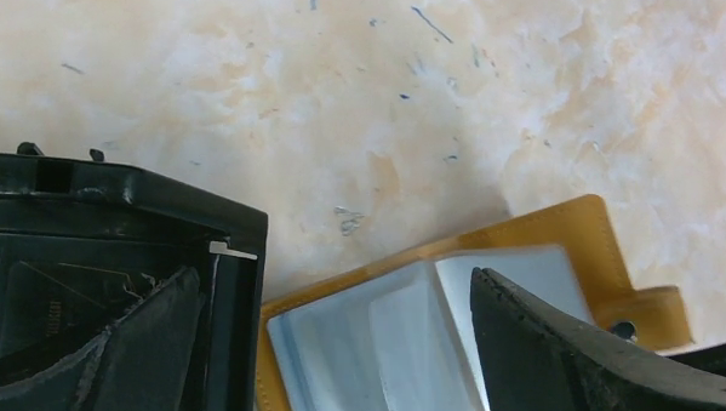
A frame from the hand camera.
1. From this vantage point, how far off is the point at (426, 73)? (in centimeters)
It's about 23.9 cm away.
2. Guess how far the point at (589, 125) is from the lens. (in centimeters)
26.9 cm.
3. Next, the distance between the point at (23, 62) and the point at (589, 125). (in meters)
About 0.251 m, straight-line.
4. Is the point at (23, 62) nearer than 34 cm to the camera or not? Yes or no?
Yes.
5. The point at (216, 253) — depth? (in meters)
It's 0.142 m away.
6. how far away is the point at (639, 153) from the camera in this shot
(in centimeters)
Around 27.9 cm.
